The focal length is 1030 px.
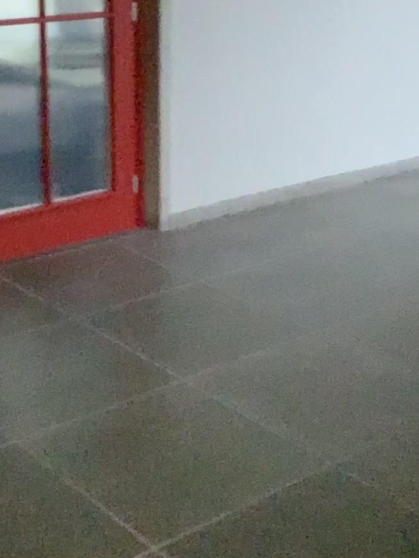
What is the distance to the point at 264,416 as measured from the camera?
11.2ft

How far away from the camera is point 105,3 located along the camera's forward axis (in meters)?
4.72

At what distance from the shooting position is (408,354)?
3892 mm

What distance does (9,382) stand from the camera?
11.8ft

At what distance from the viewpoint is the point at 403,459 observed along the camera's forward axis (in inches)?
126

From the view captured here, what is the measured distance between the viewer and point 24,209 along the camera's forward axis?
4837mm

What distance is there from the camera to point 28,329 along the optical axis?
4.04 metres

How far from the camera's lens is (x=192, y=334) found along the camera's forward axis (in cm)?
404
